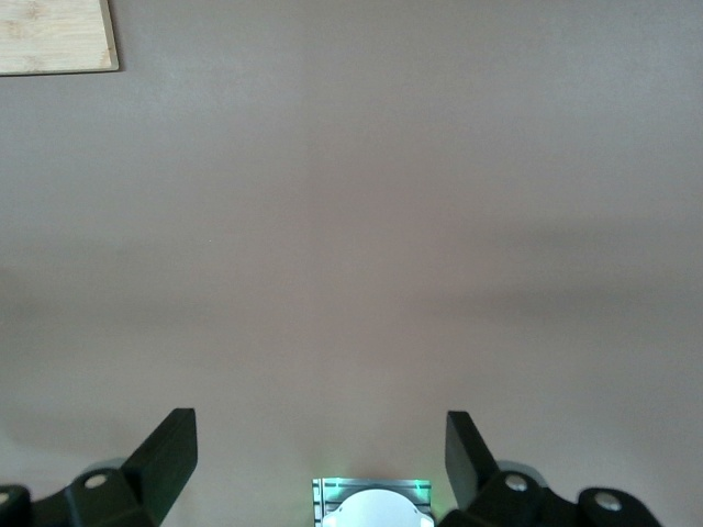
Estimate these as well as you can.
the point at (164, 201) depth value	58 centimetres
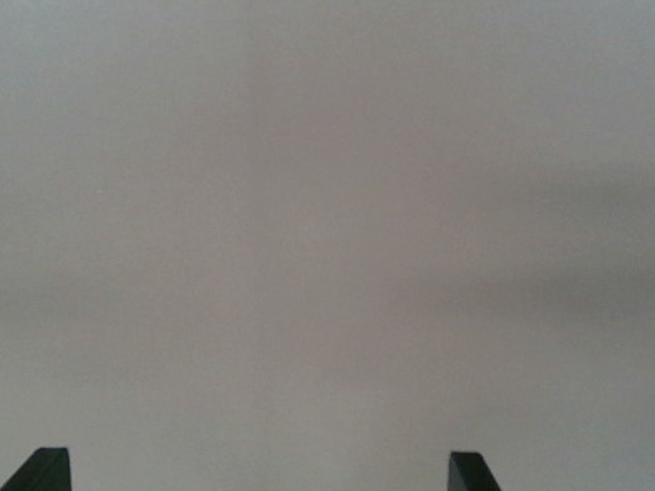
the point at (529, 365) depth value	63 centimetres
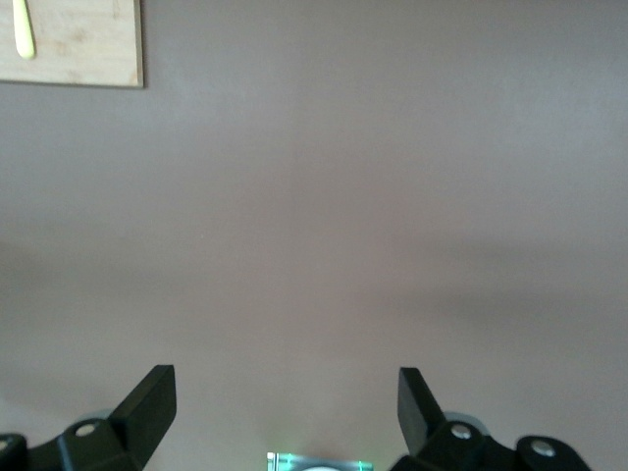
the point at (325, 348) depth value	65 centimetres
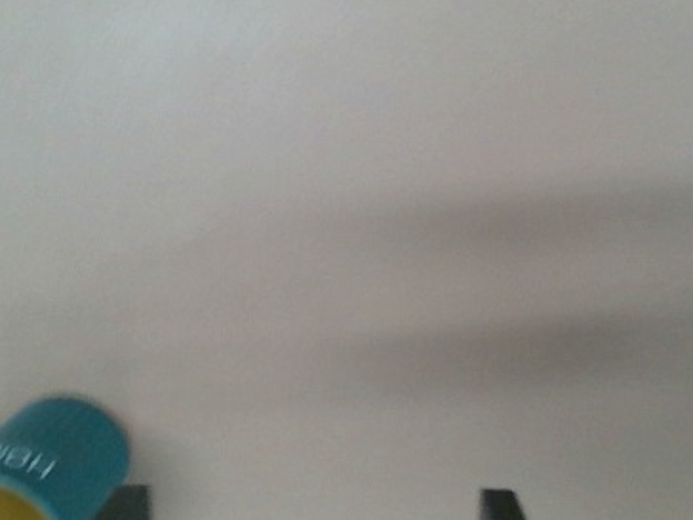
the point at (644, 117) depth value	38 centimetres
